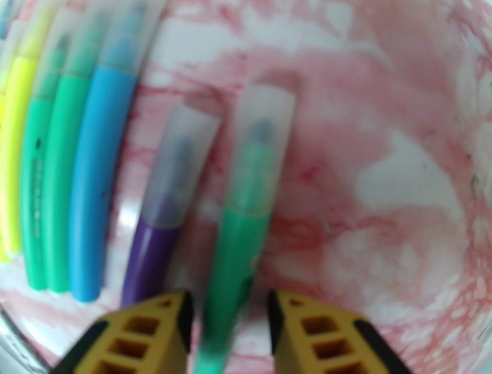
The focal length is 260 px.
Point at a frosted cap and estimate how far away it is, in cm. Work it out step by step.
Location: (190, 131)
Opposite edges: (155, 226), (198, 111)
Size in the image = √((198 − 155)² + (226 − 111)²) = 123 px
True size ≈ 3.8 cm
Depth = focal length × true size ÷ size in the image = 260 × 3.8 ÷ 123 = 8.0 cm
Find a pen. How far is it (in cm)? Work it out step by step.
Location: (265, 112)
Opposite edges: (220, 226), (265, 236)
Size in the image = √((265 − 220)² + (236 − 226)²) = 46 px
True size ≈ 1.4 cm
Depth = focal length × true size ÷ size in the image = 260 × 1.4 ÷ 46 = 7.9 cm
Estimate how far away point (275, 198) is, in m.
0.083
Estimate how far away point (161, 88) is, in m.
0.079
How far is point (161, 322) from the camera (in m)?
0.065
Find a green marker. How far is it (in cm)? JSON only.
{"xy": [75, 78], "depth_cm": 6.9}
